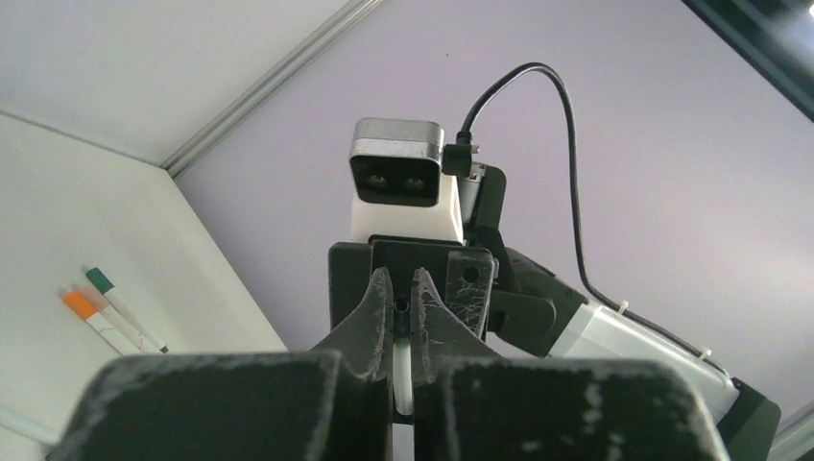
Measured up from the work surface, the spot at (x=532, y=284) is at 14 inches.
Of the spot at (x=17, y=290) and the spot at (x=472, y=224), the spot at (x=472, y=224) is higher.
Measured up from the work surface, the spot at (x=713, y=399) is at 16 inches.
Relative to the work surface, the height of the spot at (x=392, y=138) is 13 inches.
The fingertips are 12 inches off the work surface.
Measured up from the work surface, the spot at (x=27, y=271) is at 0 inches.
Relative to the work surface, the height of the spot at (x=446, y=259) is 13 inches.
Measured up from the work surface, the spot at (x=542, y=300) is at 14 inches.
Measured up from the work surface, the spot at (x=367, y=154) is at 13 inches.
